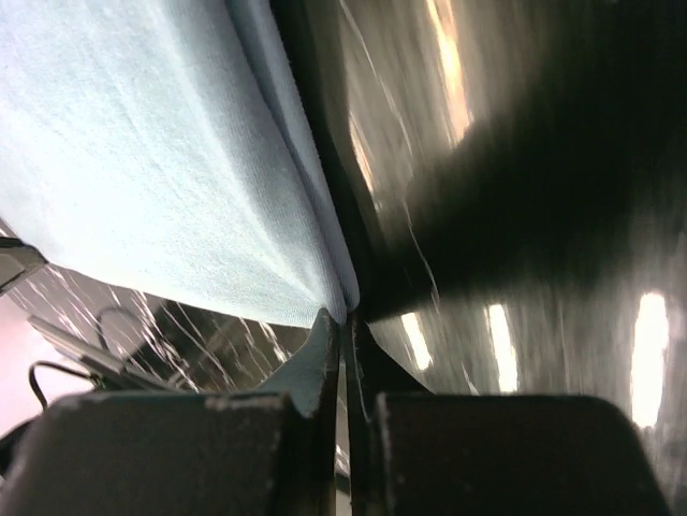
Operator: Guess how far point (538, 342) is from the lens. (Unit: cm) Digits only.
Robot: 11.2
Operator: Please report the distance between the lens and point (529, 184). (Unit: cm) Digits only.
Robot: 8.6
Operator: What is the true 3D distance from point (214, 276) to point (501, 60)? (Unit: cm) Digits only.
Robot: 13.4
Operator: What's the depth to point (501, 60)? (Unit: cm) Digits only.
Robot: 7.5
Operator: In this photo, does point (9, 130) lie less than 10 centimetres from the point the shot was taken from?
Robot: No
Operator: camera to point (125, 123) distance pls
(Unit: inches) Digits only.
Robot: 5.4
